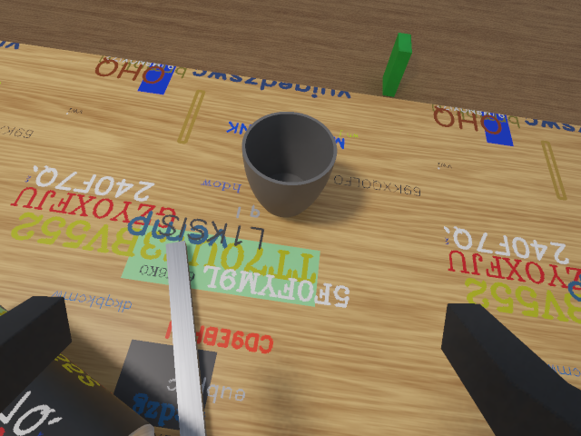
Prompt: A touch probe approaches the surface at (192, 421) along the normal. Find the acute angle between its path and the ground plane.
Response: 90°

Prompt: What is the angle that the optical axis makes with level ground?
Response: 60°

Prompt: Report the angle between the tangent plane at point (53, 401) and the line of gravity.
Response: 43°

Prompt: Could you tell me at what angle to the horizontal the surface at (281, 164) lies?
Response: 72°

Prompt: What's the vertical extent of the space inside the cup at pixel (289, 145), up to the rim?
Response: 5 cm

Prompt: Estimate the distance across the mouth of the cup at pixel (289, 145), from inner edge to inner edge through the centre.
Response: 5 cm

